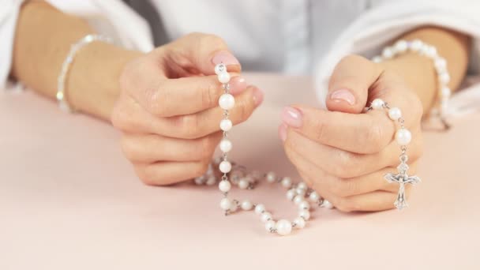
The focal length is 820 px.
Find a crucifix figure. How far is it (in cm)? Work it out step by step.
Position in the image: (402, 182)
Edge pixels: (400, 209), (403, 160)
Size in pixels = sqrt((403 - 400)^2 + (209 - 160)^2) = 49 px
Actual size ≈ 3.2 cm
Depth = focal length * actual size / size in pixels = 820 * 3.2 / 49 = 53.6 cm
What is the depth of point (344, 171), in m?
0.539
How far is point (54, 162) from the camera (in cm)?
65.9
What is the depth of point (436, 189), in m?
0.599
